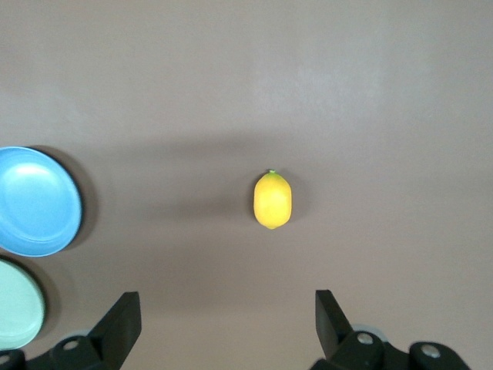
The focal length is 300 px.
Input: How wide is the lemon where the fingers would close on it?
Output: 2.4 in
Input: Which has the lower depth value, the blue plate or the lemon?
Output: the lemon
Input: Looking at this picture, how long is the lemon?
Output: 3.6 in
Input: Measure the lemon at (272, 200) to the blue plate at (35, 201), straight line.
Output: 16.7 in
